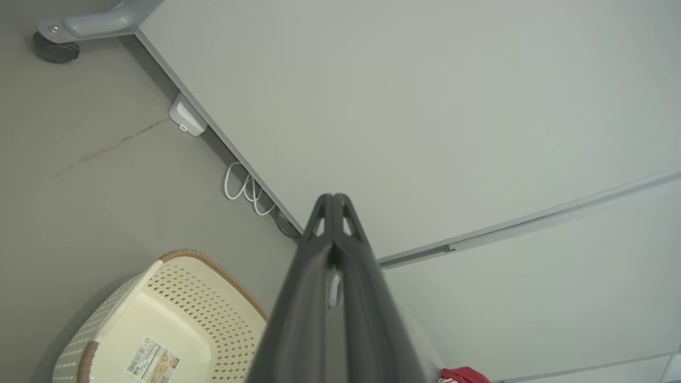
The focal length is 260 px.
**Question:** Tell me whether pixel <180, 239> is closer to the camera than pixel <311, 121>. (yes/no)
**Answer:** yes

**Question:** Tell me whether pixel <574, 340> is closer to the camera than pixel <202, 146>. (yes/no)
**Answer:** no

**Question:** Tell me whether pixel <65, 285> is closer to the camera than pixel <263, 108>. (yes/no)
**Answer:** yes

